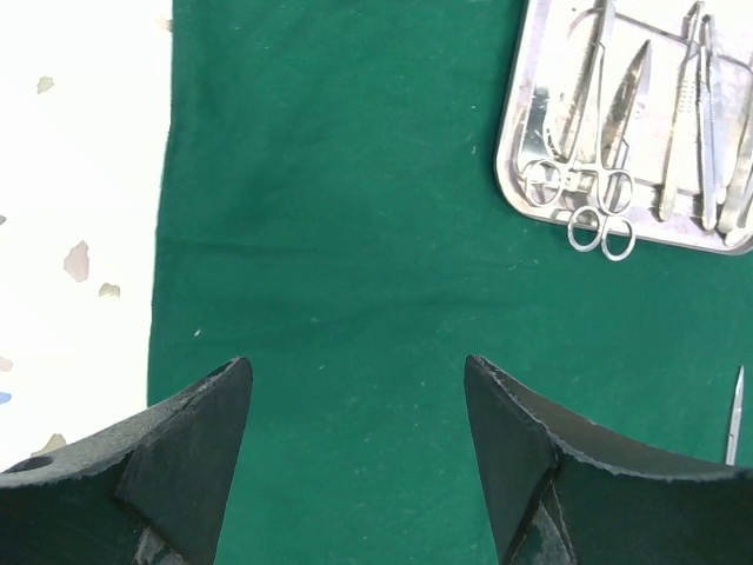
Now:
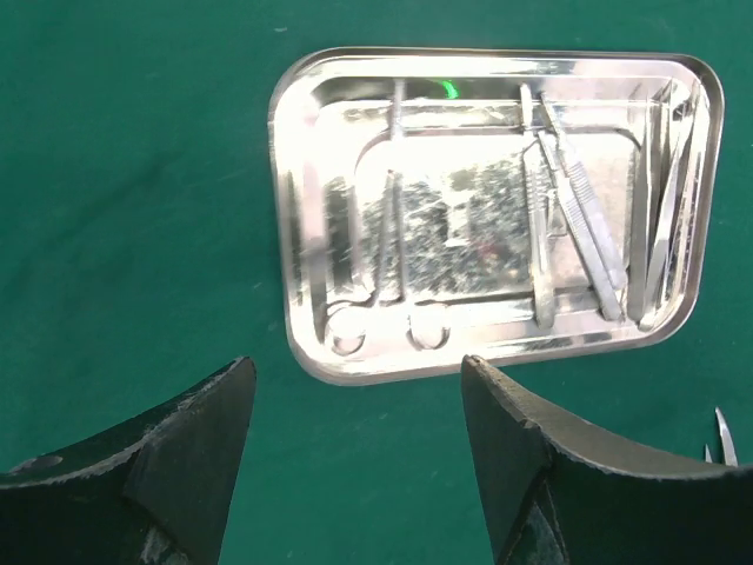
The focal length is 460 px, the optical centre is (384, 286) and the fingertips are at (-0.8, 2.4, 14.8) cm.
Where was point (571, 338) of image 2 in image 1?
[678, 234]
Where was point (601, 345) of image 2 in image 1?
[697, 247]
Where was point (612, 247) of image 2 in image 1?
[722, 164]
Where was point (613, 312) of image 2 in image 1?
[710, 222]
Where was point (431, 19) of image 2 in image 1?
out of view
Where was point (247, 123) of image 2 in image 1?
out of view
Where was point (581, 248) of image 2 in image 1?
[702, 158]
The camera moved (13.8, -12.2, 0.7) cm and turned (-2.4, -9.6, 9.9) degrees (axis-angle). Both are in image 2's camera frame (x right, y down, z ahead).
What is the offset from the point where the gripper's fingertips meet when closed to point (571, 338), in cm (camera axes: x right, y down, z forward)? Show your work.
In image 1: (678, 234)
Lens distortion: small
Corrected for the turn = (678, 234) rotated by (2.4, 9.6, -9.9) degrees = (786, 142)
Parallax in x = 786 - 571 = 215 px
Pixels from centre = 786 - 384 = 402 px
Depth = (focal length · move right - pixels from centre · move ahead) / parallax = (460 · 13.8 - 402 · 0.7) / 215 = (6348 - 281.4) / 215 = 6066.6 / 215 = 28.2 cm
Right of the camera = (x - centre x) · depth / focal length = (571 - 384) · 28.2 / 460 = 11.5 cm
Down from the camera = (y - centre y) · depth / focal length = (338 - 286) · 28.2 / 460 = 3.2 cm
Offset = (right, down, depth) - fingertips = (11.5, 3.2, 28.2) - (-0.8, 2.4, 14.8) = (12.3, 0.8, 13.4) cm
Would closing now pinch that exact spot? no
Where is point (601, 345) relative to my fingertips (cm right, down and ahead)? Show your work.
In image 1: (697, 247)
Lens distortion: small
Corrected for the turn = (697, 247) rotated by (2.4, 9.6, -9.9) degrees = (813, 152)
Parallax in x = 813 - 601 = 212 px
Pixels from centre = 813 - 384 = 429 px
Depth = (focal length · move right - pixels from centre · move ahead) / parallax = (460 · 13.8 - 429 · 0.7) / 212 = (6348 - 300.3) / 212 = 6047.7 / 212 = 28.5 cm
Right of the camera ≈ 13.6 cm
Down from the camera ≈ 3.7 cm
Offset = (right, down, depth) - fingertips = (13.6, 3.7, 28.5) - (-0.8, 2.4, 14.8) = (14.4, 1.3, 13.7) cm
Would closing now pinch that exact spot? no
